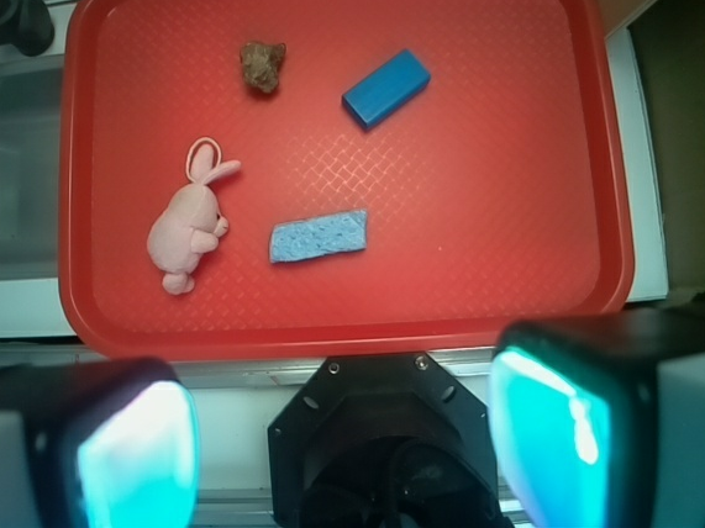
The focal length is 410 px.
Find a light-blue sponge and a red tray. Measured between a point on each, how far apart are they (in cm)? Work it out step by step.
Light-blue sponge: pixel (319, 236), depth ≈ 27.0 cm
Red tray: pixel (516, 246), depth ≈ 29.3 cm
Difference across the image ≈ 14.1 cm
Depth difference = 29.3 − 27.0 = 2.3 cm
Straight-line distance = √(difference across the image² + depth difference²) = √(14.1² + 2.3²) = 14.3 cm
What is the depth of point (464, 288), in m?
0.29
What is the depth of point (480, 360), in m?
0.28
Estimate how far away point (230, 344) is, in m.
0.27
